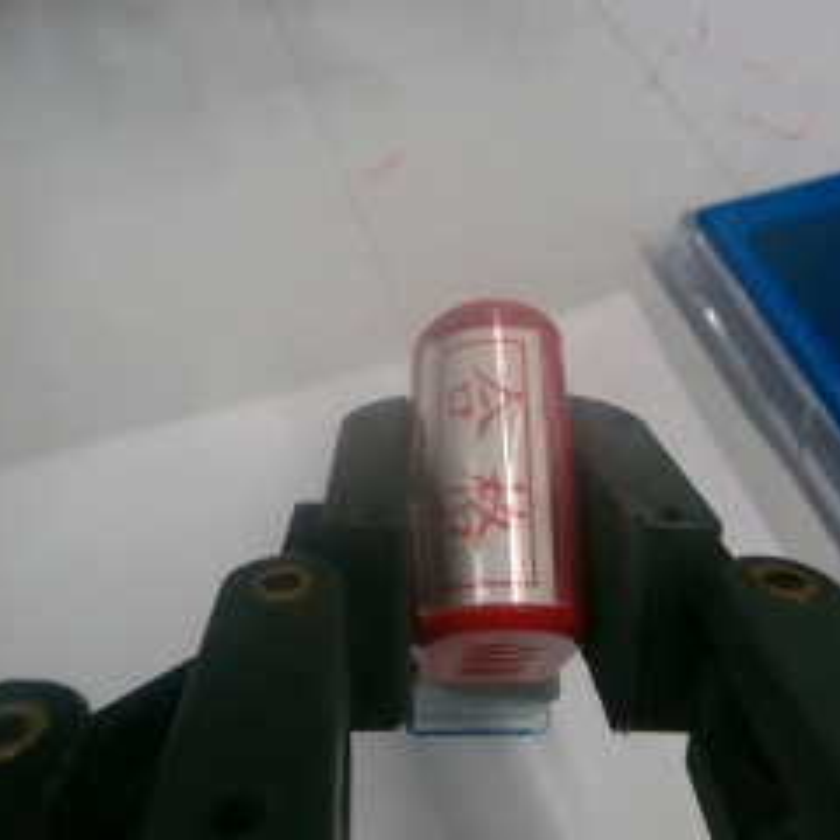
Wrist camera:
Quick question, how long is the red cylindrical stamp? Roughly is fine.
4 cm

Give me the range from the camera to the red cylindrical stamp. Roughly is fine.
7 cm

